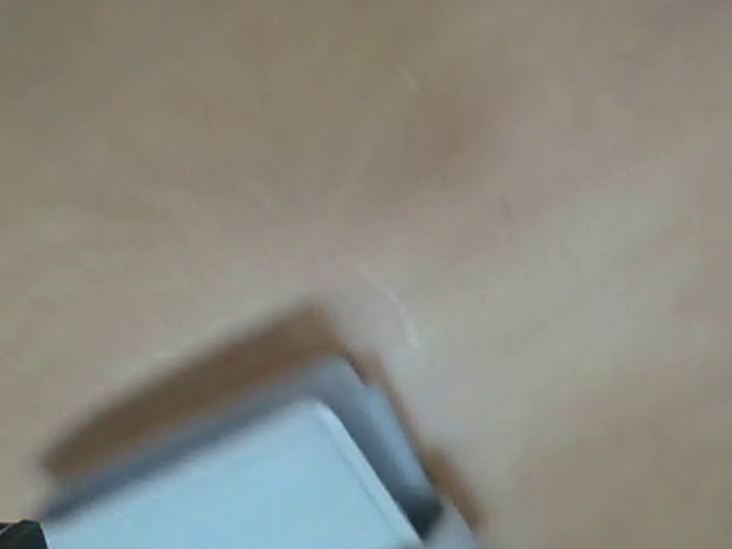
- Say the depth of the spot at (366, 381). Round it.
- ~18 cm
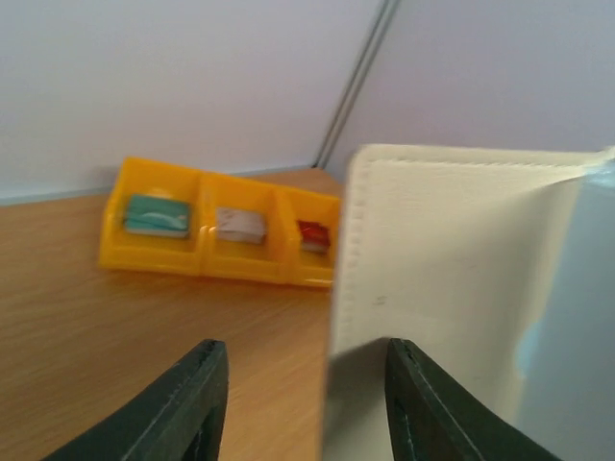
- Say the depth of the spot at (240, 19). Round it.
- ~59 cm
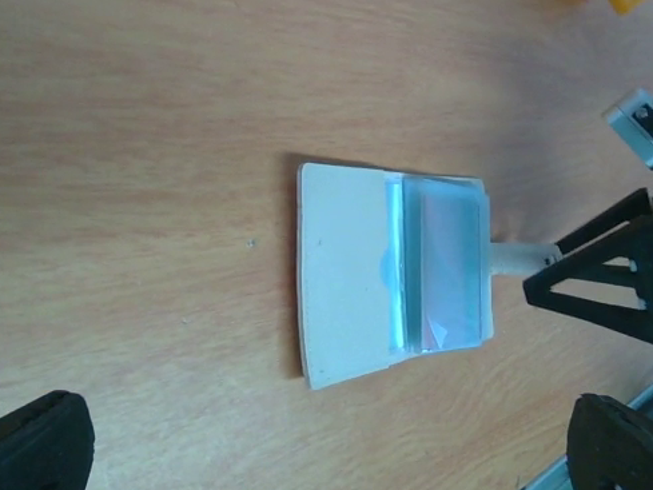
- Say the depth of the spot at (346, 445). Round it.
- ~27 cm
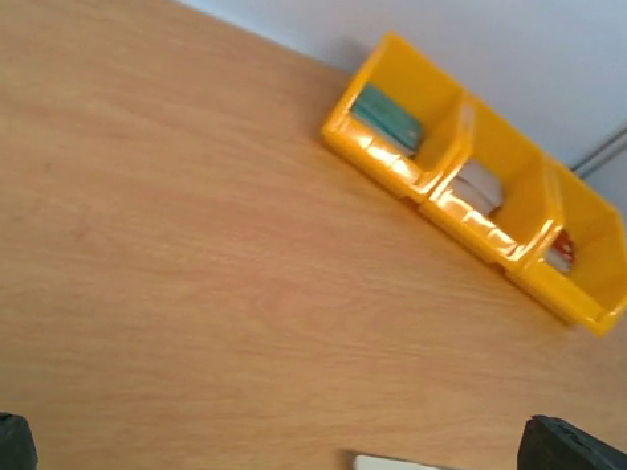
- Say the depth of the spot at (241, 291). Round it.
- ~36 cm
